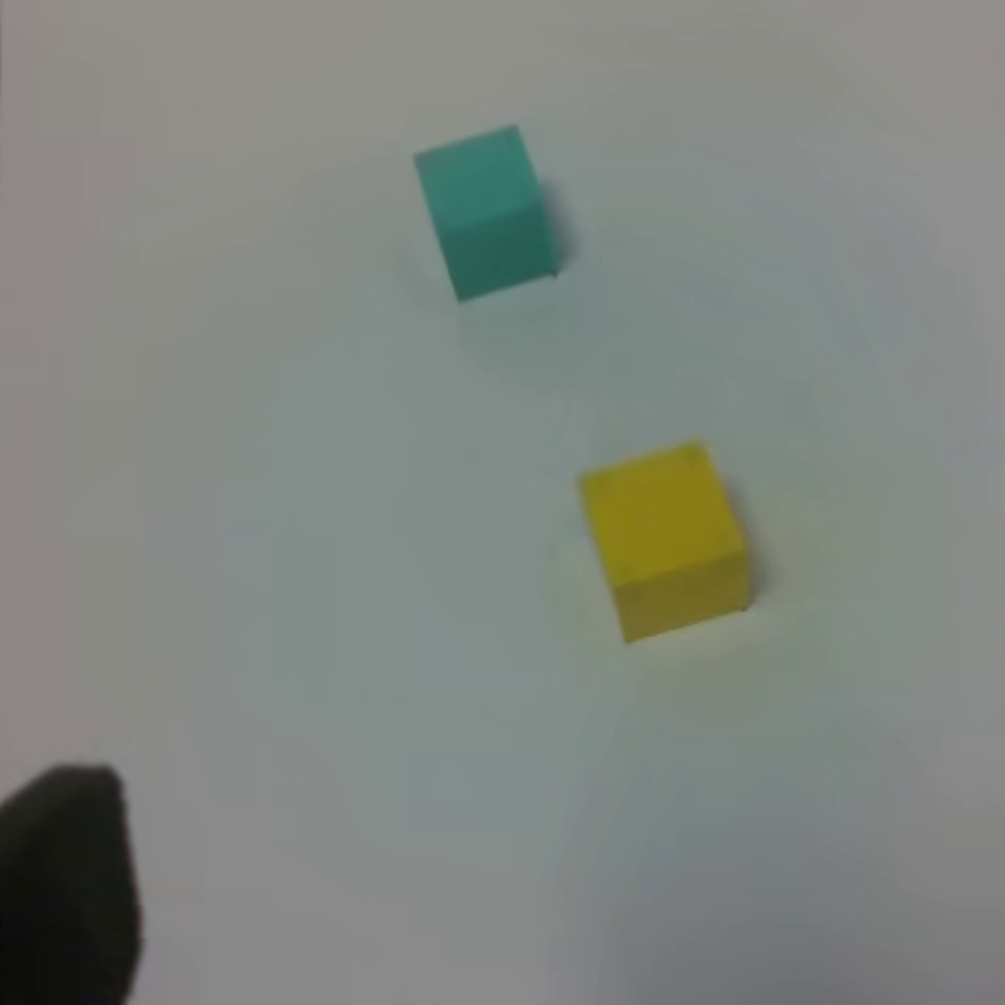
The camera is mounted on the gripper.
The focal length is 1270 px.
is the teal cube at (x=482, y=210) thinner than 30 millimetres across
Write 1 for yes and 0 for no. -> 0
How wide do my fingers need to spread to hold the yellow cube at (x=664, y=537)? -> 41 millimetres
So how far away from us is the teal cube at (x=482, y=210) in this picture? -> 443 millimetres
